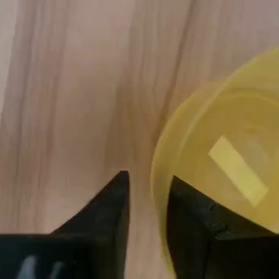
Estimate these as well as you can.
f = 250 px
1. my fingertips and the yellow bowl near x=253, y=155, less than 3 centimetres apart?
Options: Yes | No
No
